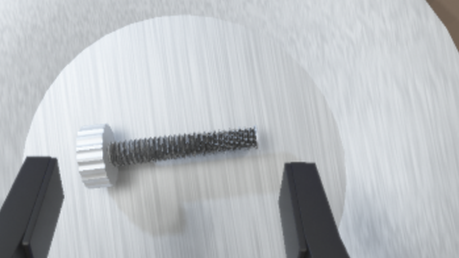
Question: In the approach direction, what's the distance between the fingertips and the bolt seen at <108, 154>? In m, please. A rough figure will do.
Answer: About 0.05 m.

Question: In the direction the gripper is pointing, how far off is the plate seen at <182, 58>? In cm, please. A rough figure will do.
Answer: About 10 cm.

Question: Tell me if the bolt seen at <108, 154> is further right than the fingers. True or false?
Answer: False.

